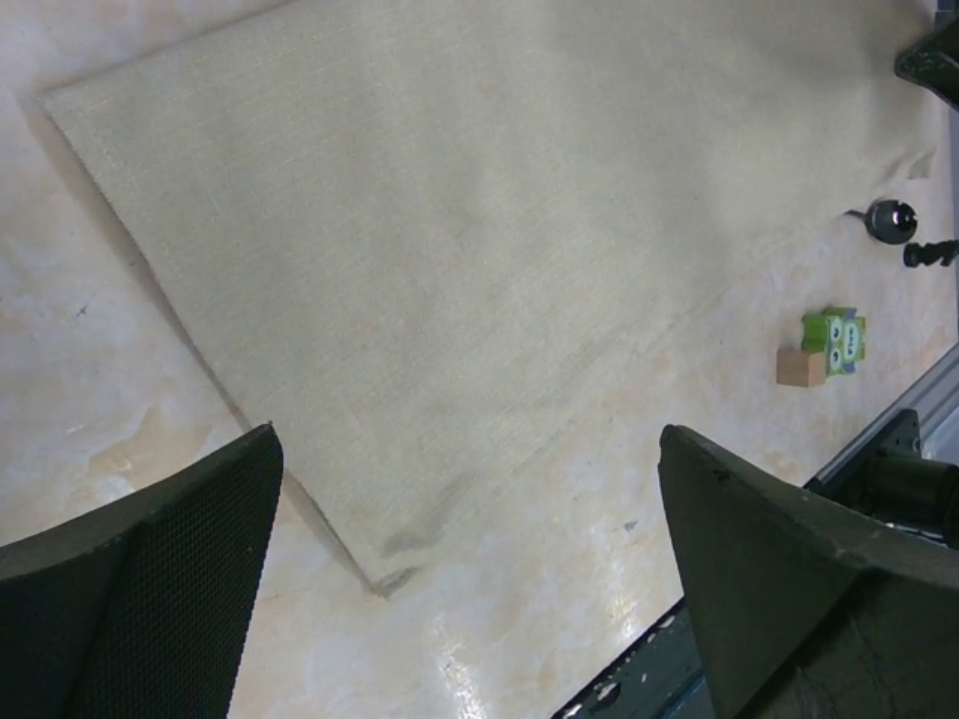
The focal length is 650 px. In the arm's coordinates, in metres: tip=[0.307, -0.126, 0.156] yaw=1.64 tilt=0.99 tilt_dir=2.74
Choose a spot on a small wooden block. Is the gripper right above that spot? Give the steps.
Small wooden block: pixel (802, 366)
Where the gripper would land: (274, 397)
Gap right in the image ~ 0.389 m
Gap up in the image ~ 0.006 m
Image right, in the arm's axes = (cos(yaw), sin(yaw)) = (cos(1.64), sin(1.64)) = (-0.069, 0.998)
Image up, in the arm's axes = (-sin(yaw), cos(yaw)) = (-0.998, -0.069)
Move = gap right * image right + gap up * image up = 0.389 * (-0.069, 0.998) + 0.006 * (-0.998, -0.069) = (-0.033, 0.388) m
New position = tip + move = (0.307, -0.126) + (-0.033, 0.388) = (0.274, 0.262) m
Length of the move = sqrt((-0.033)**2 + 0.388**2) = 0.389 m
Lined up (within 0.02 m)? 0.389 >= 0.02, so no
